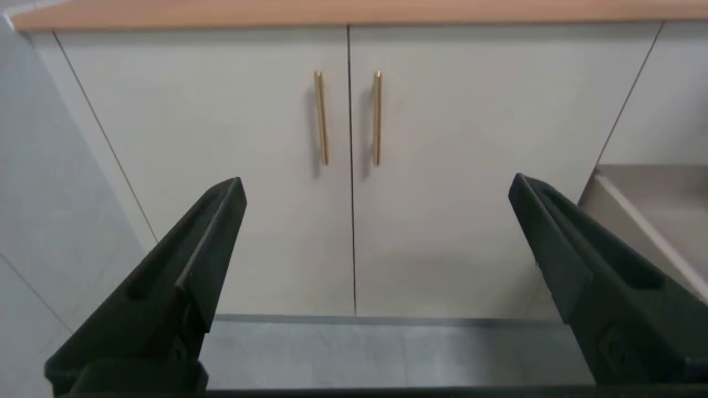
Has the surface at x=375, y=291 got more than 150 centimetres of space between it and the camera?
no
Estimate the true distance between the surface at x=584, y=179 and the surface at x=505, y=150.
roughly 15.5 centimetres
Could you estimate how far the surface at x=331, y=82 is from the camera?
roughly 50.5 centimetres
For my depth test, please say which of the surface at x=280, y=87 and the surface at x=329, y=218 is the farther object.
the surface at x=329, y=218
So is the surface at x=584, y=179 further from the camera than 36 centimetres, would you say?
yes
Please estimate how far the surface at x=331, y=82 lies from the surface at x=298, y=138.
roughly 10.5 centimetres
